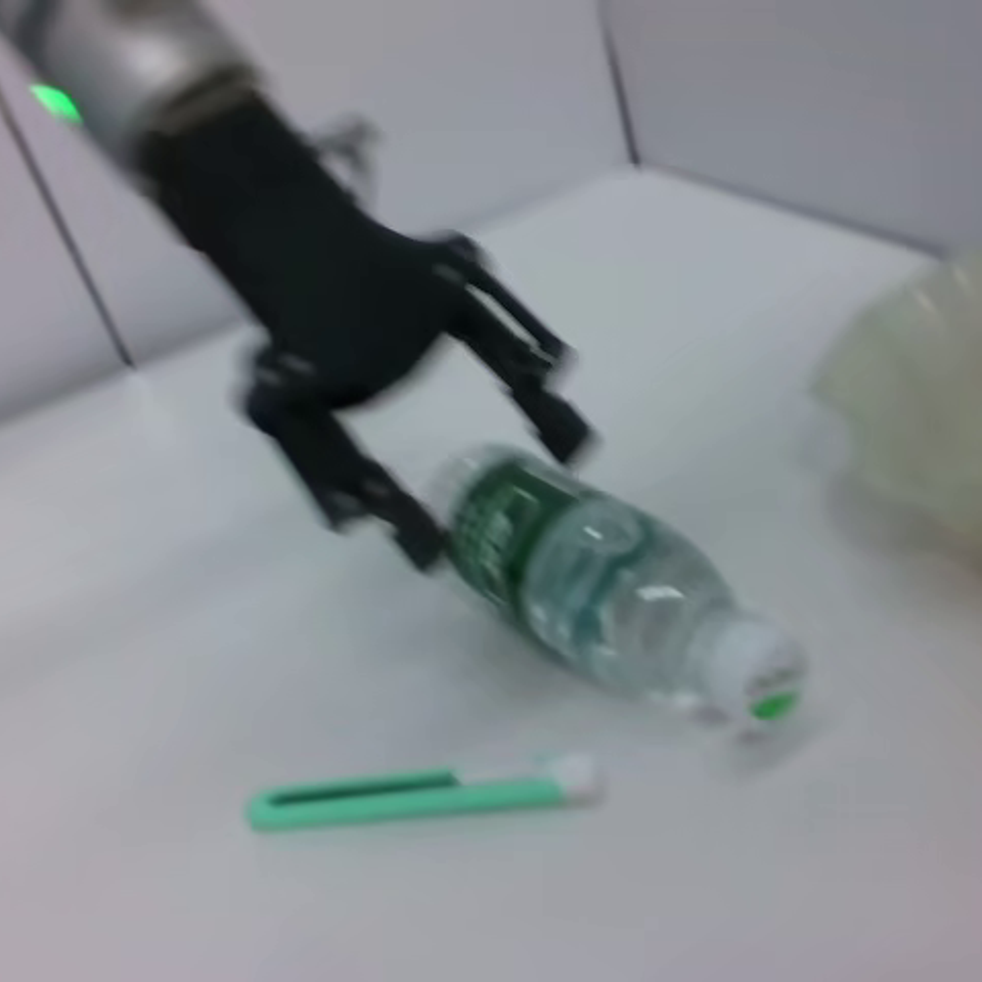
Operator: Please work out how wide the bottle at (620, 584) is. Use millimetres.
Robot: 64 millimetres
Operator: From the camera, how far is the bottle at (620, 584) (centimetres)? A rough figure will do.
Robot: 42 centimetres
